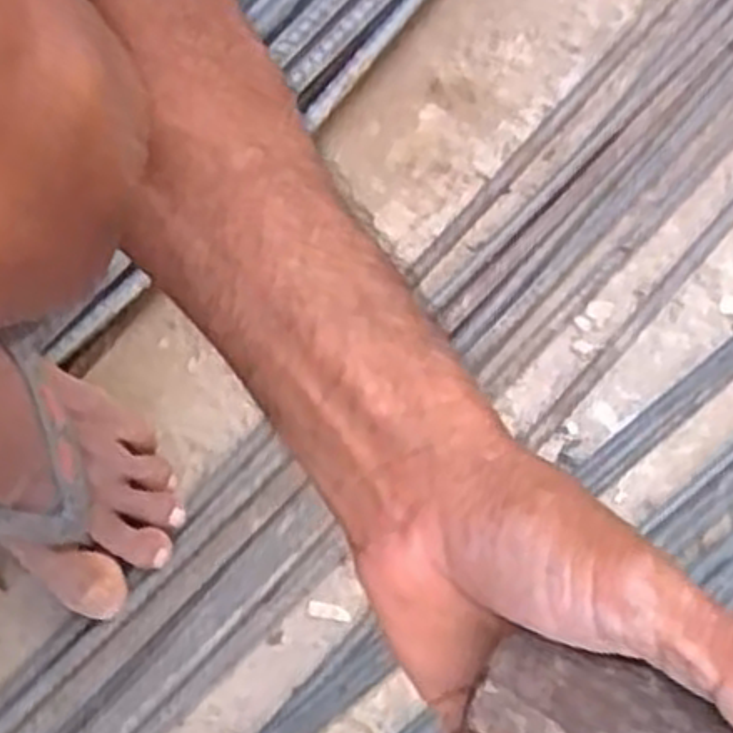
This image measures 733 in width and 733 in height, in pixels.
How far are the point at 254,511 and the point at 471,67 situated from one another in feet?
1.04

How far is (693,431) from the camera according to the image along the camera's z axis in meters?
0.67

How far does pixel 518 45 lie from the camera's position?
2.497ft

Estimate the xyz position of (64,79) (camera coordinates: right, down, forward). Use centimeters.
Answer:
(-5.6, -5.3, 21.4)

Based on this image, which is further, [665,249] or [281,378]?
[665,249]

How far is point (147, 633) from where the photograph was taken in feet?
2.03

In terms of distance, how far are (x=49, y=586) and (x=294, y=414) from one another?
0.31 meters

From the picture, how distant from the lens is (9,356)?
59.6 centimetres

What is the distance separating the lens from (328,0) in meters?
0.70

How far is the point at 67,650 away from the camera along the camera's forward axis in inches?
24.42

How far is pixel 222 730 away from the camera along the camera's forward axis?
61.5 cm

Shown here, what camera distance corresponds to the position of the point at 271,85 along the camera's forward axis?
371mm

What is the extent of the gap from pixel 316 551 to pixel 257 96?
326mm

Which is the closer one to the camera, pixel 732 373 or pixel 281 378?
pixel 281 378

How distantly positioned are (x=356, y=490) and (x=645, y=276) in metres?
0.40

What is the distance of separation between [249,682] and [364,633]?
0.07 m

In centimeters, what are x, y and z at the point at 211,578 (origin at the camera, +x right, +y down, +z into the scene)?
(-8.5, 11.5, 62.9)

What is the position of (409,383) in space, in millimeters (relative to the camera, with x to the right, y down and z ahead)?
(12, 5, 348)

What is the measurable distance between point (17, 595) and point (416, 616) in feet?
1.18

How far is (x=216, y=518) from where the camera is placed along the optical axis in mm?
648
